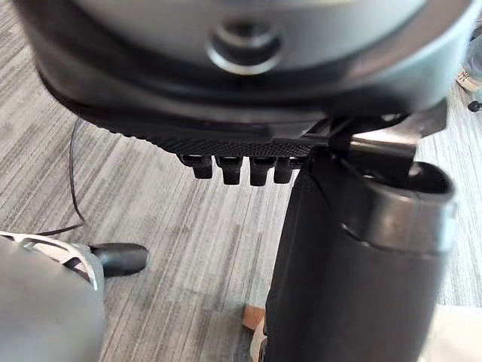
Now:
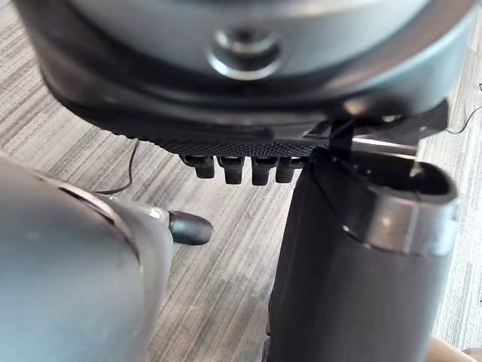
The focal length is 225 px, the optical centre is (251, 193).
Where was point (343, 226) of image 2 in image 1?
on the gripper
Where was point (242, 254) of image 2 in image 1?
[186, 269]
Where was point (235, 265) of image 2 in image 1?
[180, 283]
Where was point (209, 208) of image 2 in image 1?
[141, 231]
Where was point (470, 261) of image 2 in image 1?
hidden
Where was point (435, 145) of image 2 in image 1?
hidden
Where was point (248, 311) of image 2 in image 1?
[203, 327]
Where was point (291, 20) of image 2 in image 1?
moved
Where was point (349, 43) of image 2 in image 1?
moved
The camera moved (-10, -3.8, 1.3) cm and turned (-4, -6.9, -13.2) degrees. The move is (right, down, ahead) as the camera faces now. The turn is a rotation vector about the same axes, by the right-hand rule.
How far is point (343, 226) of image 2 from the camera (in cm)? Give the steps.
Same point in image 1: it moves with the camera, so can't triangulate
Depth by eye ≈ 4.6 cm
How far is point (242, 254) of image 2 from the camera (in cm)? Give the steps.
Same point in image 1: (186, 269)
Lens distortion: small
With the camera's turn undone = (186, 269) rotated by (4, 6.9, 13.2) degrees = (202, 237)
Shift in x = 202 - 242 = -40 px
Pixels from centre = 202 - 251 = -49 px
Depth = (focal length × move right - pixels from centre × move ahead) / shift = (225 × (-10) - (-49) × 1.3) / (-40) = (-2250 - (-63.7)) / (-40) = -2186.3 / (-40) = 54.7 cm
